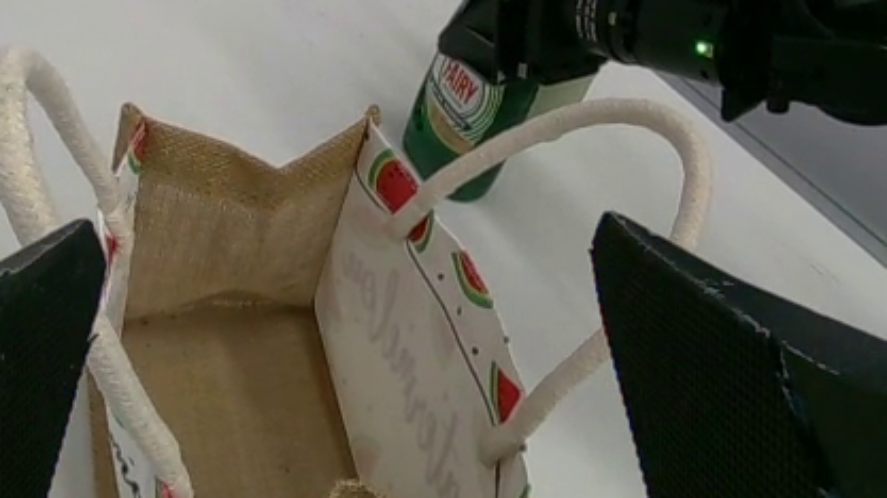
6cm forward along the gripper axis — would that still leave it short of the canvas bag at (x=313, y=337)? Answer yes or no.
yes
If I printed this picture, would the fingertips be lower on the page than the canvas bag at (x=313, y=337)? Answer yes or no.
no
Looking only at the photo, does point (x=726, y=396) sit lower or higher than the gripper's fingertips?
lower
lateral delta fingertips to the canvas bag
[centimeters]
2.1 left
